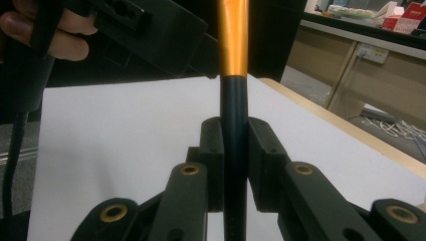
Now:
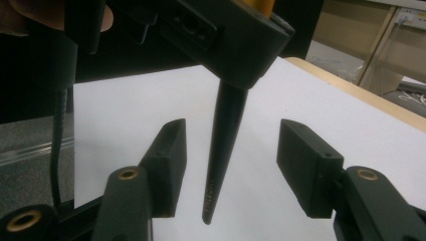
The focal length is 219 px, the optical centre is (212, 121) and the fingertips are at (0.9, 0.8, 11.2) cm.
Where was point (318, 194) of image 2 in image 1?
[266, 189]
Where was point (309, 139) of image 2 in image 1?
[263, 135]
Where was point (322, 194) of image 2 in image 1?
[269, 189]
